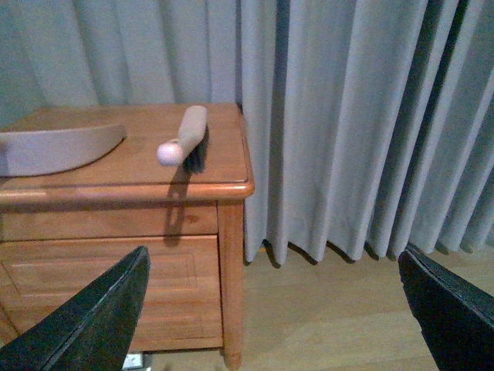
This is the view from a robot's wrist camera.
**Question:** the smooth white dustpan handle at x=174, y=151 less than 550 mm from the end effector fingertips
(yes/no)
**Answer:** Yes.

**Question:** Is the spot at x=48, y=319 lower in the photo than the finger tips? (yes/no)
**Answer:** Yes.

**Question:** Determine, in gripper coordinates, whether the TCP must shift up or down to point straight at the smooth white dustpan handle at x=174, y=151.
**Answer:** Down.

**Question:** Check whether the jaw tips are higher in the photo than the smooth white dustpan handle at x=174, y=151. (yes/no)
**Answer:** No.

